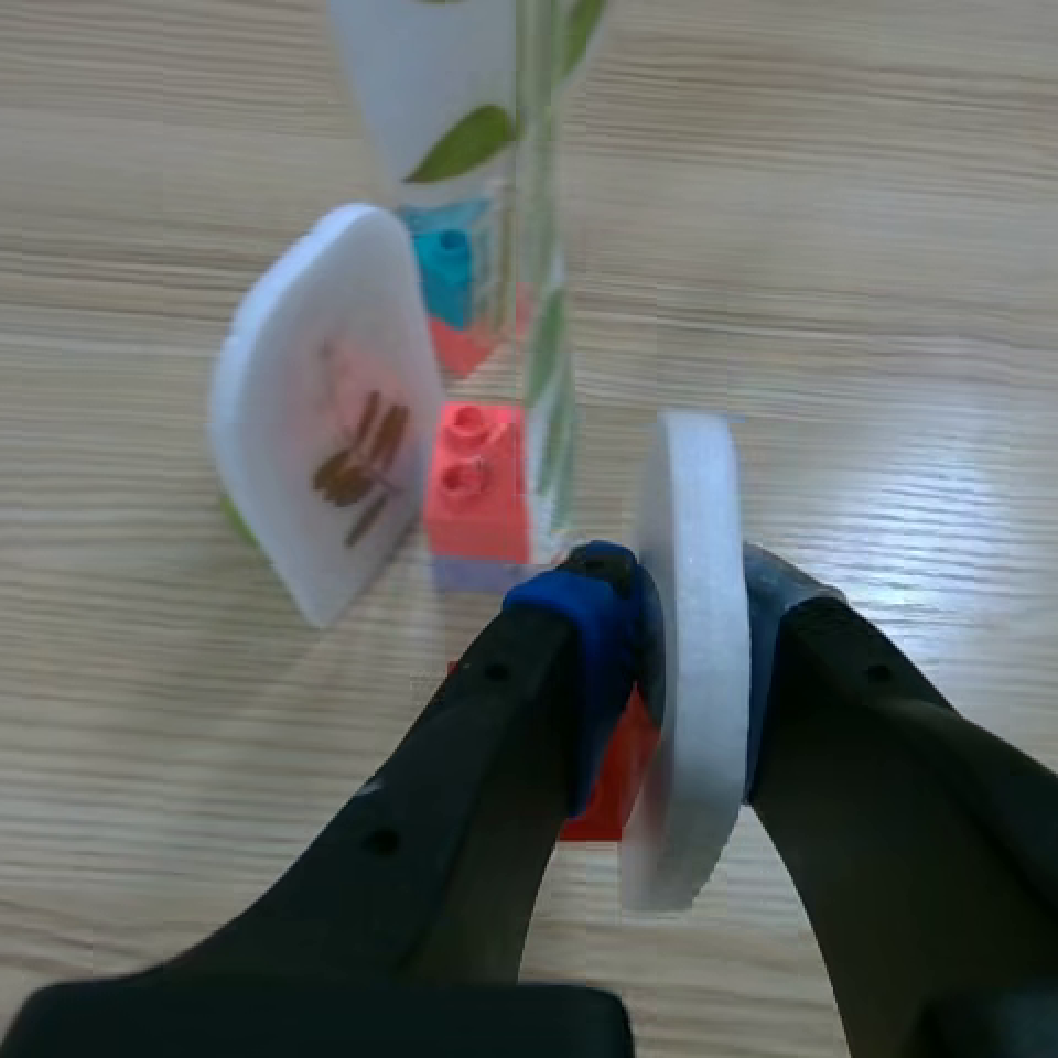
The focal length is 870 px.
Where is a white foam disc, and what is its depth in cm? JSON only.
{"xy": [686, 527], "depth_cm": 12.3}
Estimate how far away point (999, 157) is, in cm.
32.2
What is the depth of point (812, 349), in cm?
27.3
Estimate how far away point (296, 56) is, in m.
0.324
